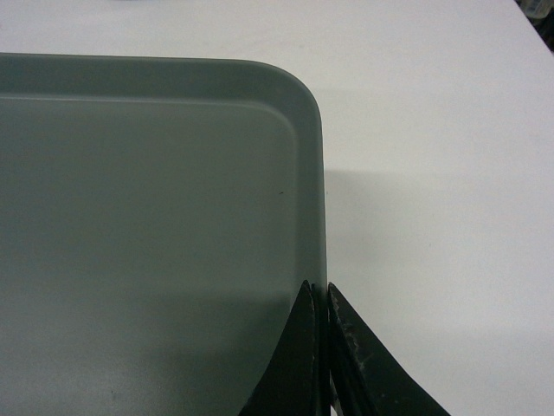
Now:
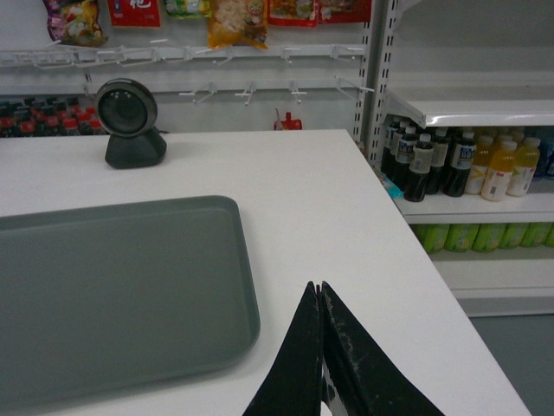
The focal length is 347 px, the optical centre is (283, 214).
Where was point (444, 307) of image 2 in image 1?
out of view
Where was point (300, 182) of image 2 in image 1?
[407, 36]
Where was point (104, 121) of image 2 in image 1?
out of view
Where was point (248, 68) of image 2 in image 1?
out of view
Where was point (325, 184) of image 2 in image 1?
[448, 41]
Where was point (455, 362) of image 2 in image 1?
out of view
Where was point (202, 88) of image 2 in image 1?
out of view
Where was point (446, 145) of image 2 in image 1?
out of view
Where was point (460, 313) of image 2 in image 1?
out of view
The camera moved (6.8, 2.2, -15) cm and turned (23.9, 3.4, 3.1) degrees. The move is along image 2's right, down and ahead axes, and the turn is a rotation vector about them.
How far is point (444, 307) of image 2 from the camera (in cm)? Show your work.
In image 1: out of view, so can't triangulate
Depth by eye ≈ 32.0 cm
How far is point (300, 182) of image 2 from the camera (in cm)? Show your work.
In image 1: (407, 36)
Lens distortion: small
Without the rotation = (407, 36) rotated by (-23.9, -3.4, -3.1) degrees = (367, 191)
Disparity in x = 367 - 300 = 67 px
Pixels from centre = 367 - 283 = 84 px
Depth = (focal length * move right - pixels from centre * move ahead) / disparity = (347 * 6.8 - 84 * (-15)) / 67 = (2359.6 - (-1260)) / 67 = 3619.6 / 67 = 54.0 cm
